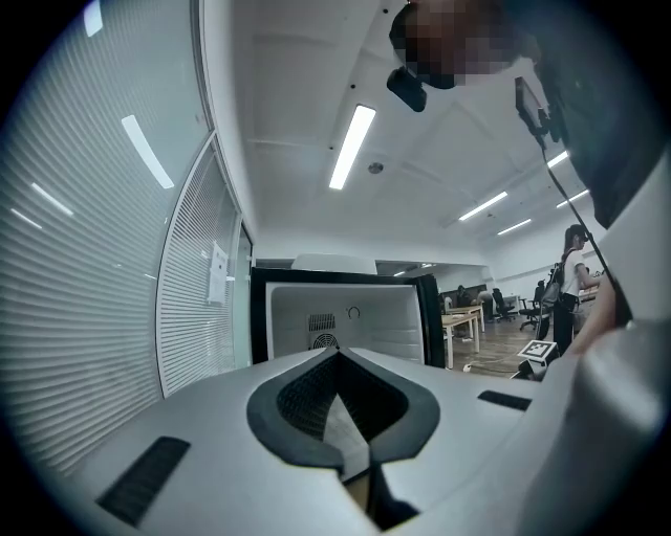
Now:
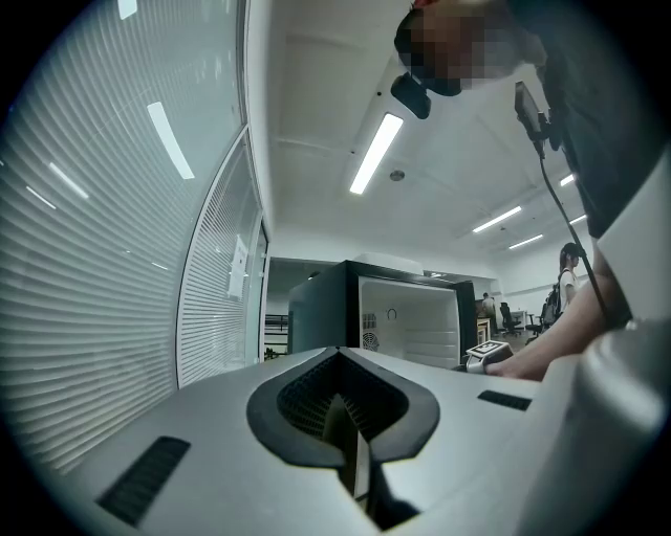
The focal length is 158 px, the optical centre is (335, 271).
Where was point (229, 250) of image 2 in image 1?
[206, 256]
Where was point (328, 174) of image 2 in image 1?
[308, 171]
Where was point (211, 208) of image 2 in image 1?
[181, 218]
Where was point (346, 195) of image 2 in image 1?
[327, 191]
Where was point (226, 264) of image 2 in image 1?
[204, 270]
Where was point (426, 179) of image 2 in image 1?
[407, 170]
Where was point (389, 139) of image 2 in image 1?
[363, 131]
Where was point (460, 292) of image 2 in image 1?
[422, 287]
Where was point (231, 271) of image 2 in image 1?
[210, 277]
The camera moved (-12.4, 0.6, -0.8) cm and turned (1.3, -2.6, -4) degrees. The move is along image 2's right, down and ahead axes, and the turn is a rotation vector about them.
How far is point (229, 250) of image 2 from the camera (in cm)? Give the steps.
Match in image 1: (206, 256)
Lens distortion: too large to triangulate
Depth by eye ≈ 103.2 cm
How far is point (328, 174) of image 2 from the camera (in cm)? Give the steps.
Match in image 1: (308, 171)
Lens distortion: too large to triangulate
Depth by eye ≈ 258.2 cm
